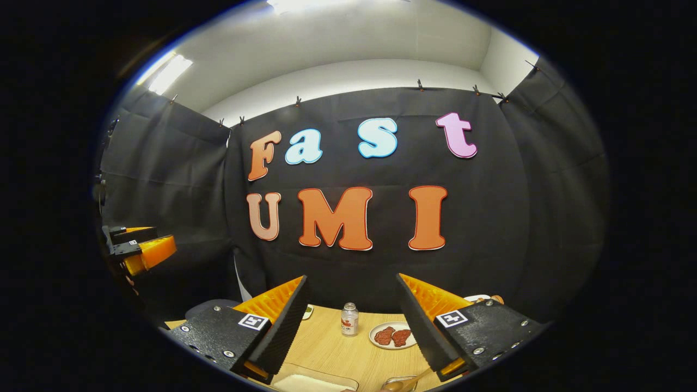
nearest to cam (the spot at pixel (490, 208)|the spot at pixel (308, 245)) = The spot at pixel (490, 208)
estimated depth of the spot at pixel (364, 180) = 0.762 m
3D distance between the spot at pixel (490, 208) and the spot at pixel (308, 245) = 0.888 m
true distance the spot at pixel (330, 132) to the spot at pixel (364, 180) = 0.342 m
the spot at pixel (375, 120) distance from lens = 0.771 m
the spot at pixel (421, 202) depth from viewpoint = 0.690 m
